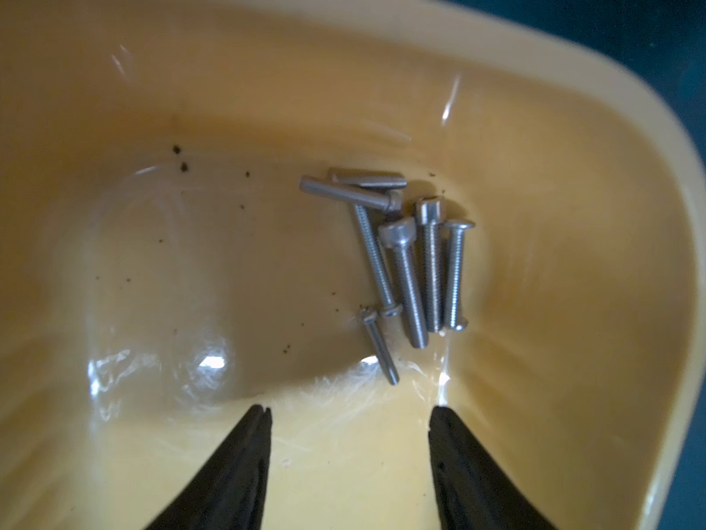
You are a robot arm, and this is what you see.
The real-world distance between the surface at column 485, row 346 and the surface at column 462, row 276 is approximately 1.0in.
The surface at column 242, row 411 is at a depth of 4.3in.
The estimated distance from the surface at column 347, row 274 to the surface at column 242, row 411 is 2.4in.
